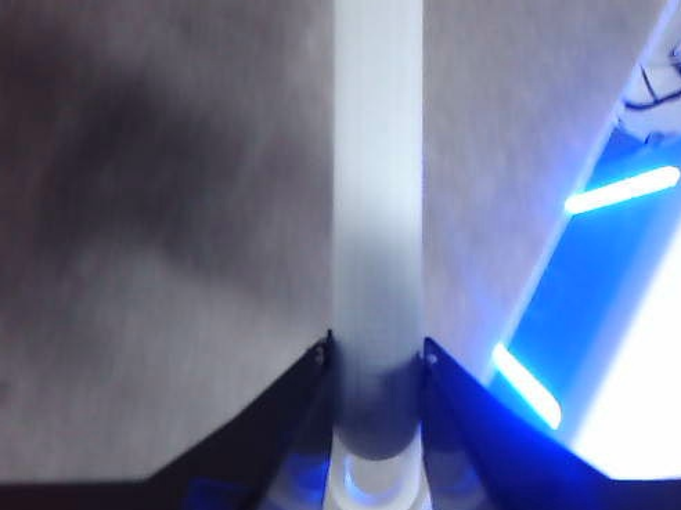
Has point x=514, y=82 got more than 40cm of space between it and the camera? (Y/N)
N
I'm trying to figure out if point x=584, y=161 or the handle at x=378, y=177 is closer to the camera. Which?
the handle at x=378, y=177
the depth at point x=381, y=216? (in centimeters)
roughly 11.1cm
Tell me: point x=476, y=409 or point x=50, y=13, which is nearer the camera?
point x=476, y=409
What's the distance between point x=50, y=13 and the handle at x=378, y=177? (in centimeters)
roughly 16.8cm
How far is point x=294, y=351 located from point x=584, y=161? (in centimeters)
roughly 12.9cm
